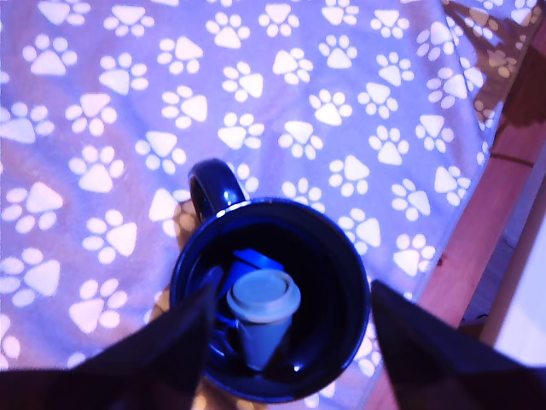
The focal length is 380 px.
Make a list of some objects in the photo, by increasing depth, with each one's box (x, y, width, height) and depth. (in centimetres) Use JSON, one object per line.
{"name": "dark blue mug", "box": [170, 159, 200, 244], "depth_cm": 18.2}
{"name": "blue plastic piece", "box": [219, 249, 64, 49], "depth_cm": 20.7}
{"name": "paw print blanket", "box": [0, 0, 541, 369], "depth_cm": 30.3}

